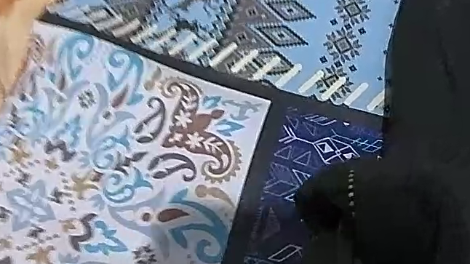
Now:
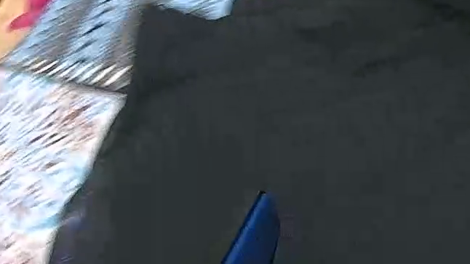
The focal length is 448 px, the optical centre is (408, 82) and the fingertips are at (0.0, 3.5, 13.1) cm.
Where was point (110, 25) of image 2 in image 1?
out of view
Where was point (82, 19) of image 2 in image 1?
out of view
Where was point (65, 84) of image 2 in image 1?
[166, 66]
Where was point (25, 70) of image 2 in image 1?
[96, 32]
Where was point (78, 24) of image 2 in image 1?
out of view
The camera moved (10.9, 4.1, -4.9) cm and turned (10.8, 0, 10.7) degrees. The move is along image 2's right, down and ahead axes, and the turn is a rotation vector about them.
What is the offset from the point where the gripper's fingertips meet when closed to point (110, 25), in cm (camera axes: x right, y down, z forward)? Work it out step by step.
Same point in image 1: out of view, so can't triangulate
Estimated depth ≈ 24.9 cm
Right of the camera ≈ -19.8 cm
Down from the camera ≈ -3.8 cm
From the fingertips = (right, down, depth) - fingertips = (-19.8, -3.8, 24.9) - (0.0, 3.5, 13.1) = (-19.8, -7.3, 11.8) cm
Between the fingers? no
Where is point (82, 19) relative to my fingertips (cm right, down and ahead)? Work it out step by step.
Same point in image 1: out of view, so can't triangulate
Estimated depth ≈ 25.0 cm
Right of the camera ≈ -22.8 cm
Down from the camera ≈ -4.4 cm
From the fingertips = (right, down, depth) - fingertips = (-22.8, -4.4, 25.0) - (0.0, 3.5, 13.1) = (-22.8, -7.9, 11.9) cm
Between the fingers? no
